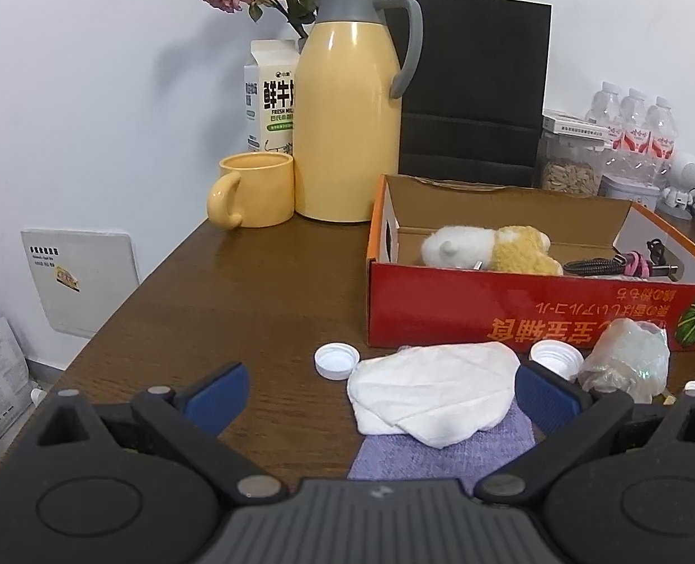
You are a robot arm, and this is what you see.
**Question:** How far back from the lens is pixel (81, 552)?
A: 8.1cm B: 5.7cm C: 4.0cm D: 2.8cm
**Answer:** C

**Question:** Give me the range from the camera to the crumpled shiny bag at (629, 364).
A: 20.1cm B: 42.2cm
**Answer:** A

**Question:** What's the camera's distance to the red cardboard box at (525, 314)?
A: 13.4cm B: 27.0cm C: 6.7cm
**Answer:** B

**Question:** Q: distance between the purple towel at (441, 448) and pixel (685, 206)?
A: 78.4cm B: 55.0cm C: 38.5cm
**Answer:** A

**Question:** Which is nearer in depth, pixel (685, 206) or the milk carton at (271, 96)?
A: pixel (685, 206) B: the milk carton at (271, 96)
**Answer:** B

